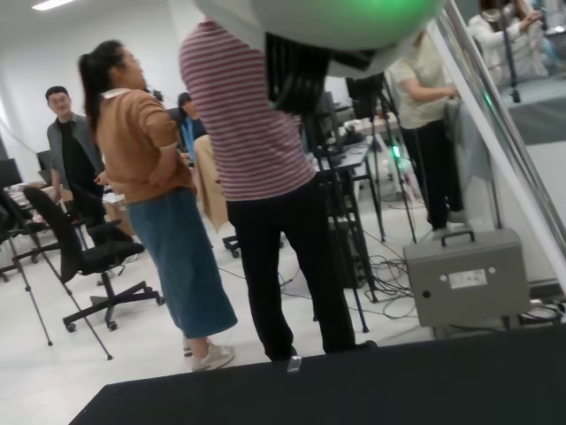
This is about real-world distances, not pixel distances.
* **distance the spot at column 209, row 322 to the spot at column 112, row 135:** 0.86 m
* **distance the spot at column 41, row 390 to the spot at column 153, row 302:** 1.05 m
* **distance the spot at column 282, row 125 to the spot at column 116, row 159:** 0.77 m
